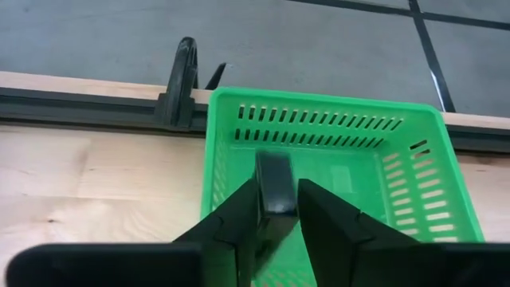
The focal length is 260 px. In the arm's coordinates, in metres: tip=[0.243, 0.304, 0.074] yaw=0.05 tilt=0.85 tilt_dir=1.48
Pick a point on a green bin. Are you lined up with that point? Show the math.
Green bin: at (367, 146)
Where the gripper would land if it went straight down: (280, 191)
Offset right in the image ≈ 0.088 m
Offset up in the image ≈ 0.062 m
Image right, in the arm's axes = (cos(yaw), sin(yaw)) = (cos(0.05), sin(0.05)) = (0.999, 0.050)
Image up, in the arm's axes = (-sin(yaw), cos(yaw)) = (-0.050, 0.999)
Move = offset right · image right + offset up · image up = 0.088 · (0.999, 0.050) + 0.062 · (-0.050, 0.999) = (0.085, 0.066) m
New position = tip + move = (0.243, 0.304) + (0.085, 0.066) = (0.328, 0.370) m
Length of the move = √(0.085² + 0.066²) = 0.108 m
Lined up (within 0.02 m)? 0.108 ≥ 0.02, so no
